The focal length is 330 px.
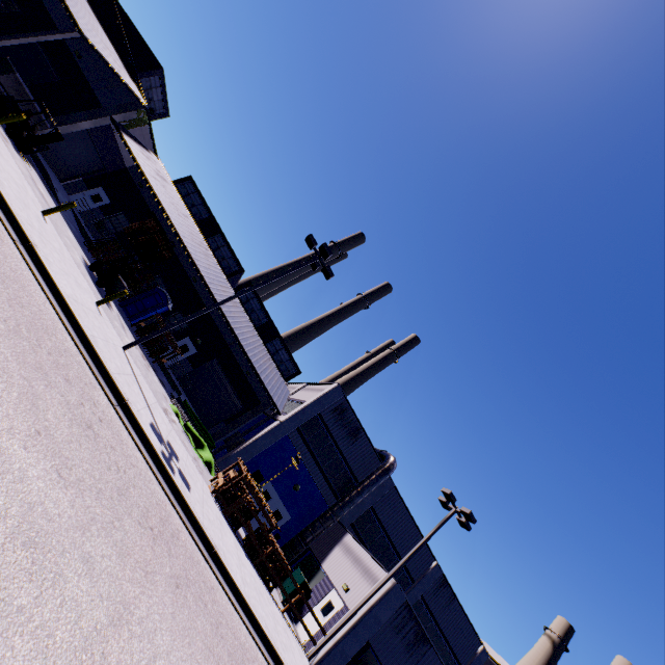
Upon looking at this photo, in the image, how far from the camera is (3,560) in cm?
311

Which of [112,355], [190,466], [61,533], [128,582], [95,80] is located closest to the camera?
[61,533]

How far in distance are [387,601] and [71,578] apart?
54.1 ft

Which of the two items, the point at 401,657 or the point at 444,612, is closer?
the point at 401,657

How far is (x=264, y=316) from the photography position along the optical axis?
113ft

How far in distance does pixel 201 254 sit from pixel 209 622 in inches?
959

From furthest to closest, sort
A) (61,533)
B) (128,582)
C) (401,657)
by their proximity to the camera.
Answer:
(401,657) → (128,582) → (61,533)

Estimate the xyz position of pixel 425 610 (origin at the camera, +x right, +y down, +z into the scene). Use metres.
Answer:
(7.08, 21.15, 25.30)

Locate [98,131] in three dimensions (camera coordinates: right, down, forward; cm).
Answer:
(-1676, -1438, 2378)

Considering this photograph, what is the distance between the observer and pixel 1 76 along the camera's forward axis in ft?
54.8

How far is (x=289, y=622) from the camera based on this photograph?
1628 cm

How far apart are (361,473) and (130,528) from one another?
20.9m

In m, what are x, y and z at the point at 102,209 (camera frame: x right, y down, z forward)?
(-19.02, -10.18, 27.48)

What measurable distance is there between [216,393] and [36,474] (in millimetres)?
25739

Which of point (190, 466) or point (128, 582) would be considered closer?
point (128, 582)

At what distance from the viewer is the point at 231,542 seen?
12.5m

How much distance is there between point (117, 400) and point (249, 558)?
9.80m

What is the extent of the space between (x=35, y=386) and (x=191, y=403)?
24.2 meters

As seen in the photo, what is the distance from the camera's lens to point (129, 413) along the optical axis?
9359mm

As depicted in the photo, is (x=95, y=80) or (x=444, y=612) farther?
(x=444, y=612)

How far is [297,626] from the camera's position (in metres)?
17.1

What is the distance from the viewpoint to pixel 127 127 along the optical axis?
24656 millimetres

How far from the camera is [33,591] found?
324cm
